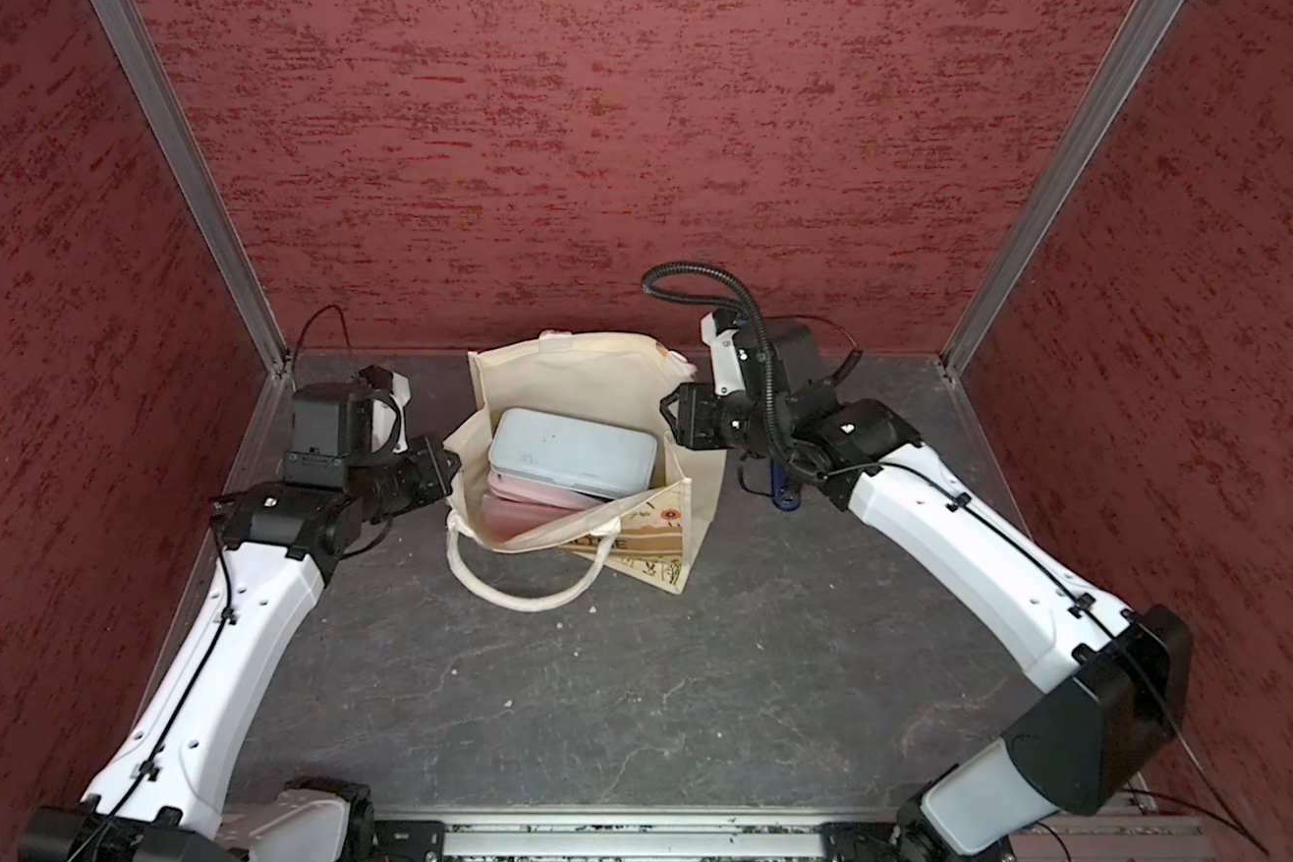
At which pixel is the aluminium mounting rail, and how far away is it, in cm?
(491, 861), 76.4 cm
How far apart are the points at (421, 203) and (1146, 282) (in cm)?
94.1
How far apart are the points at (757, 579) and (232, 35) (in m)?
0.956
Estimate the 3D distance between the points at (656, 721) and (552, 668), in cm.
14.2
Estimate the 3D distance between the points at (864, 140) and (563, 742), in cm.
86.3
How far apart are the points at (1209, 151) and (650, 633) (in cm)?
83.0
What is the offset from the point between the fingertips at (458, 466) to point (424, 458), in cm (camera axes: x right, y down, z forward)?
-1.3, -1.4, -10.5
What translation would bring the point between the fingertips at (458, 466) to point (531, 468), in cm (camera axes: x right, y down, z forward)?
7.3, 0.8, 9.8
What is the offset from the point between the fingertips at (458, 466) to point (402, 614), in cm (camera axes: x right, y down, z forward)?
-10.1, 20.5, 15.4
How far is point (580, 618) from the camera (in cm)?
92.8
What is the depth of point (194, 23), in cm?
85.0
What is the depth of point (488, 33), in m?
0.846
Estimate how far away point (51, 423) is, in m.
0.749
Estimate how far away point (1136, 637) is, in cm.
46.2
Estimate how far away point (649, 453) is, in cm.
88.1
